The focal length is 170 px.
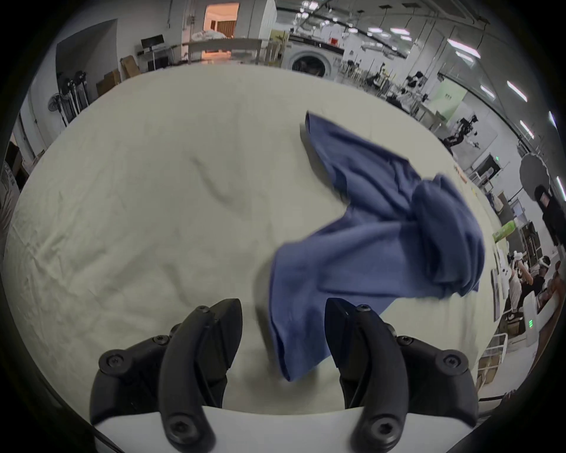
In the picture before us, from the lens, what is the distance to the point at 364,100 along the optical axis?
19.77 inches
